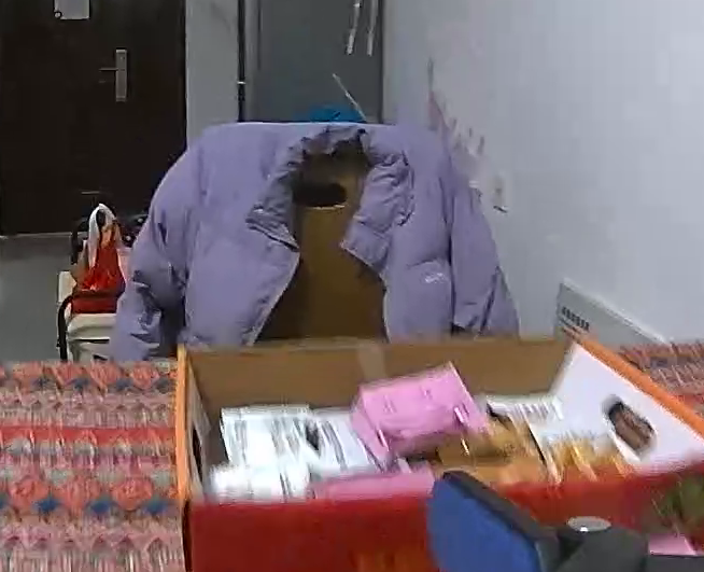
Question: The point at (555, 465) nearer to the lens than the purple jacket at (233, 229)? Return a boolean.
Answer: true

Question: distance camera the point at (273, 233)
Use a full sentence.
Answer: The photo places the point at (273, 233) at a depth of 129.6 centimetres.

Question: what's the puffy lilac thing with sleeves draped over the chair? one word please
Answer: jacket

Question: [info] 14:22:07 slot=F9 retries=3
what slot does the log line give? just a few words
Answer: slot F9

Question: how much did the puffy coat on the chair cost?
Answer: can't tell from the photo

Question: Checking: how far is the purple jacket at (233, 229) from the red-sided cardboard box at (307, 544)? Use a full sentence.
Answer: The direct distance between the purple jacket at (233, 229) and the red-sided cardboard box at (307, 544) works out to 95.0 centimetres.

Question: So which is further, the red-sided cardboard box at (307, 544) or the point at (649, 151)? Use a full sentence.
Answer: Depth comparison of the red-sided cardboard box at (307, 544) and the point at (649, 151): the farther is the point at (649, 151).

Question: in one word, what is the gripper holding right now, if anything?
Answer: nothing

